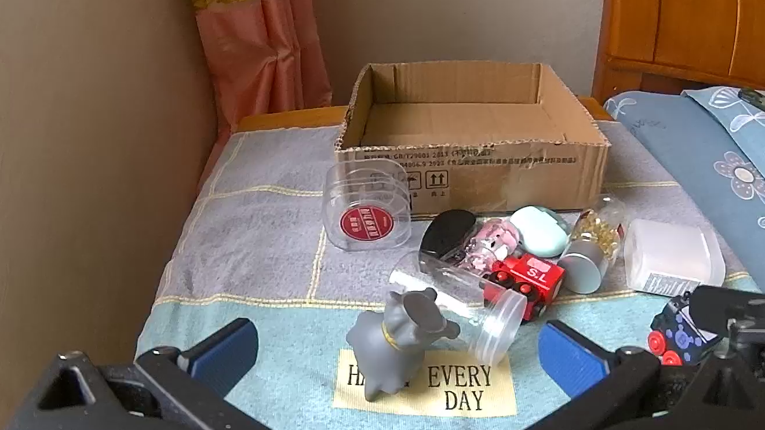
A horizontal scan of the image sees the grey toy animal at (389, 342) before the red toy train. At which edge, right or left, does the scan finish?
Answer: Right.
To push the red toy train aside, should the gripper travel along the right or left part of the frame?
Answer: Right.
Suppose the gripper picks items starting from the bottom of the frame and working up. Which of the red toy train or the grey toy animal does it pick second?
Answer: The red toy train.
